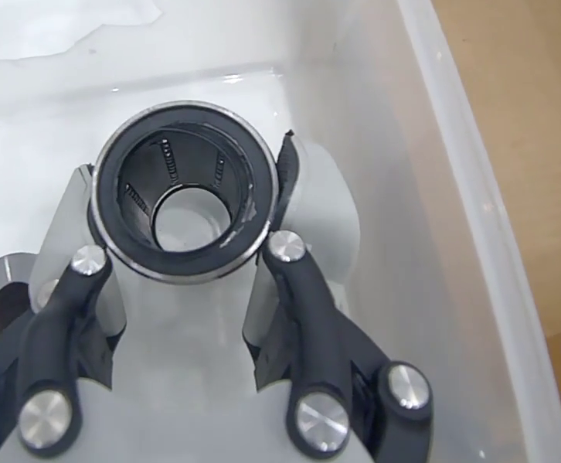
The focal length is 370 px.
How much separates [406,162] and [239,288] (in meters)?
0.098

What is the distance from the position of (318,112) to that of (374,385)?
11.7 cm

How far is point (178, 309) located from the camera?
0.170 m

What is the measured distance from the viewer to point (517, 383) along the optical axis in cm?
8.4

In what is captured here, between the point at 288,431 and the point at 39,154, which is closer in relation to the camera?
the point at 288,431

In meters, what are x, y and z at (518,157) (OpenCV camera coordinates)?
(0.115, -0.036, 0.198)

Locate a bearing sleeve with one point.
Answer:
(215, 166)

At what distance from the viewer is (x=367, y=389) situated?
82 millimetres

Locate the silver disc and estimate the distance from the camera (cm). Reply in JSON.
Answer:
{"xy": [2, 305], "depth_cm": 11.3}

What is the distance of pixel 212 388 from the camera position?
0.552 feet

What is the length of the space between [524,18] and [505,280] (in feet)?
0.657

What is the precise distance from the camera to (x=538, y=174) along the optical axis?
0.198 meters

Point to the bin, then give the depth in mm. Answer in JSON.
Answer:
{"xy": [399, 80], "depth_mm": 101}

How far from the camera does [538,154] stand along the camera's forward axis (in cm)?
20.0

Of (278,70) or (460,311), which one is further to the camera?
(278,70)

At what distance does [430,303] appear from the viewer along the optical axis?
10.9 centimetres

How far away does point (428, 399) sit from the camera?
0.260 ft

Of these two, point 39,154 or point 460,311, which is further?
point 39,154

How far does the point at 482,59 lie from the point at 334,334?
192 mm

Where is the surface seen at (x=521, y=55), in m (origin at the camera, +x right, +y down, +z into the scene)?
(0.129, -0.093, 0.207)
